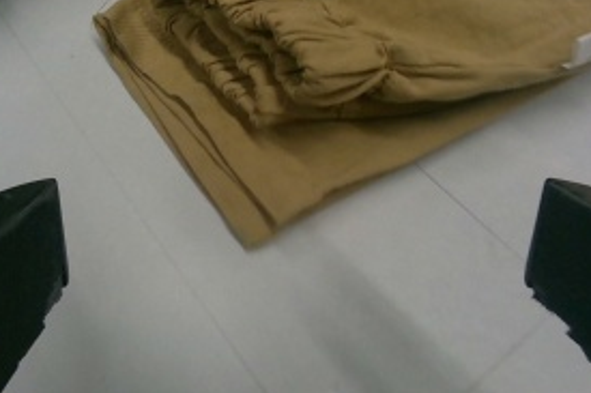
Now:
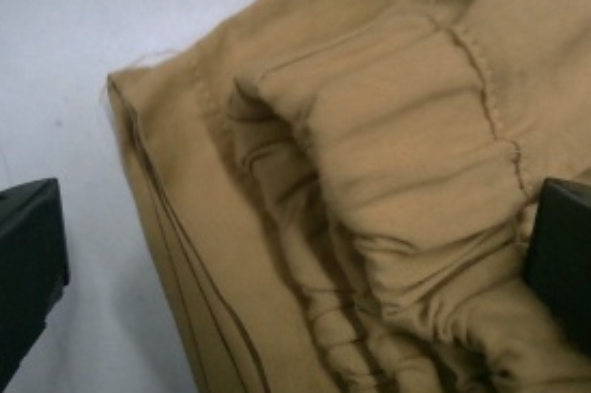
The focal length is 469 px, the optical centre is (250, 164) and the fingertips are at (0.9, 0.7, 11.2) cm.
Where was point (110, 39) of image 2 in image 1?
[91, 8]
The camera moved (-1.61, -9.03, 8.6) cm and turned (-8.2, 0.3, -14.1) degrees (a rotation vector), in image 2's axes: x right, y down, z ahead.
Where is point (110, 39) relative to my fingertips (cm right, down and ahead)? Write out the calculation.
Same point in image 1: (91, 8)
Lens distortion: small
Without the rotation = (91, 8) rotated by (8.2, -0.3, 14.1) degrees = (132, -108)
Shift in y = -108 - 39 = -147 px
Pixels from centre = -108 - 164 = -272 px
Depth = (focal length * move down - pixels from centre * move ahead) / shift = (469 * (-9.03) - (-272) * 8.6) / (-147) = (-4235.07 - (-2339.2)) / (-147) = -1895.87 / (-147) = 12.9 cm
Right of the camera = (x - centre x) * depth / focal length = (110 - 250) * 12.9 / 469 = -3.9 cm
Down from the camera = (y - centre y) * depth / focal length = (39 - 164) * 12.9 / 469 = -3.4 cm
Offset = (right, down, depth) - fingertips = (-3.9, -3.4, 12.9) - (0.9, 0.7, 11.2) = (-4.8, -4.1, 1.7) cm
Between the fingers? no
